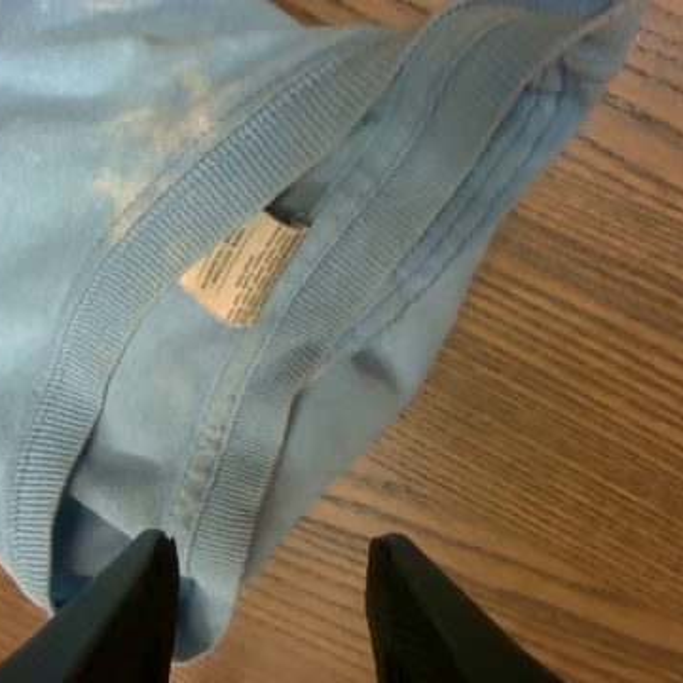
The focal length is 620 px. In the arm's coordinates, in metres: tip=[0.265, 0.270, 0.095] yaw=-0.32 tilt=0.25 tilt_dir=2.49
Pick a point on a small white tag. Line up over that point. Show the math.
Small white tag: pixel (230, 281)
Where the gripper would land: (331, 392)
Gap right in the image ≈ -0.023 m
Gap up in the image ≈ 0.029 m
Image right, in the arm's axes = (cos(yaw), sin(yaw)) = (cos(-0.32), sin(-0.32)) = (0.949, -0.315)
Image up, in the arm's axes = (-sin(yaw), cos(yaw)) = (0.315, 0.949)
Move = gap right × image right + gap up × image up = -0.023 × (0.949, -0.315) + 0.029 × (0.315, 0.949) = (-0.013, 0.035) m
Target = tip + move = (0.265, 0.270) + (-0.013, 0.035) = (0.252, 0.305) m
Distance to move = √((-0.013)² + 0.035²) = 0.037 m
Lined up before the move (within 0.02 m)? 0.037 ≥ 0.02, so no
